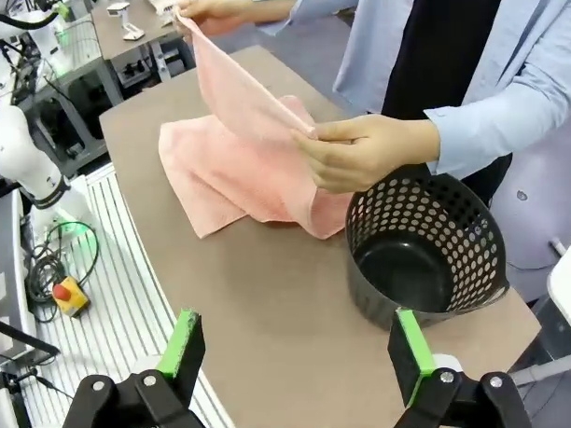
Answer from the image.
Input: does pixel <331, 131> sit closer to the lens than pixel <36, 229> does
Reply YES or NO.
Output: YES
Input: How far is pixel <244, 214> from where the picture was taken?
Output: Roughly 71.5 centimeters
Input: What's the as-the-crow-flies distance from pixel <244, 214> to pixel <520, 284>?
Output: Roughly 148.1 centimeters
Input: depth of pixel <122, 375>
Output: Roughly 66.7 centimeters
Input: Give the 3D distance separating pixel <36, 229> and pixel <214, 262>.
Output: Roughly 64.1 centimeters
